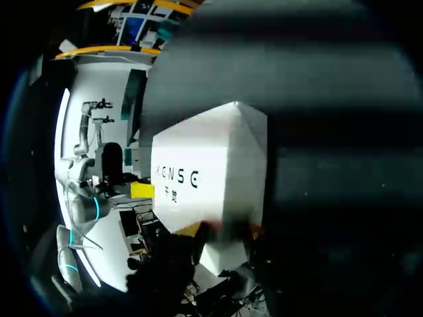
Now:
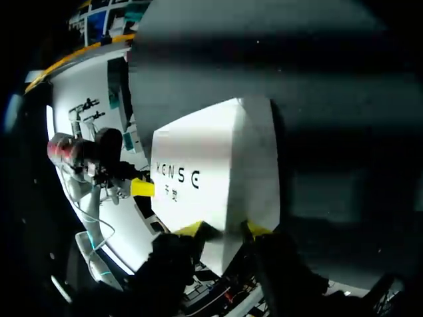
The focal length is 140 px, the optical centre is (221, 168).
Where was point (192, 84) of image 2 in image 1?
[197, 91]
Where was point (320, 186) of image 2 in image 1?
[312, 172]
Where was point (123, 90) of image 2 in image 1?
[137, 104]
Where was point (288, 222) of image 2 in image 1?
[276, 230]
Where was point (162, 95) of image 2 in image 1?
[170, 104]
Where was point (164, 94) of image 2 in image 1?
[172, 102]
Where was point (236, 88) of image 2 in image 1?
[233, 89]
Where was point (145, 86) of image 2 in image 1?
[157, 96]
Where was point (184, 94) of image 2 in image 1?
[189, 100]
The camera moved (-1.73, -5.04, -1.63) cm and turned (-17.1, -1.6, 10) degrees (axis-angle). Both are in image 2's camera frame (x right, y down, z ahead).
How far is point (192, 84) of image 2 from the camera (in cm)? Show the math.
Same point in image 1: (197, 91)
Lens distortion: too large to triangulate
Depth ≈ 17.3 cm
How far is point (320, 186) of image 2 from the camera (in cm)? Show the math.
Same point in image 1: (312, 172)
Lens distortion: too large to triangulate
Depth ≈ 10.0 cm
